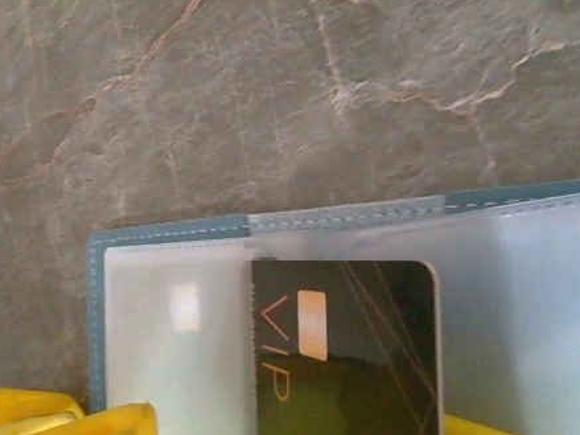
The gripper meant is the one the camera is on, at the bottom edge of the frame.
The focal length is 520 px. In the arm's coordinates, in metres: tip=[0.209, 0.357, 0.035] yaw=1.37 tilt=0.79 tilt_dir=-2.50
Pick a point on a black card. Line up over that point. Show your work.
Black card: pixel (345, 372)
Where the gripper would land: (272, 429)
Offset right in the picture ~ 0.021 m
Offset up in the picture ~ 0.014 m
Picture right, in the arm's axes = (cos(yaw), sin(yaw)) = (cos(1.37), sin(1.37)) = (0.199, 0.980)
Picture up, in the arm's axes = (-sin(yaw), cos(yaw)) = (-0.980, 0.199)
Move = offset right * picture right + offset up * picture up = 0.021 * (0.199, 0.980) + 0.014 * (-0.980, 0.199) = (-0.010, 0.023) m
Goal = tip + move = (0.209, 0.357) + (-0.010, 0.023) = (0.199, 0.380) m
Length of the move = sqrt((-0.010)**2 + 0.023**2) = 0.025 m
Lined up before moving (within 0.02 m)? 0.025 >= 0.02, so no
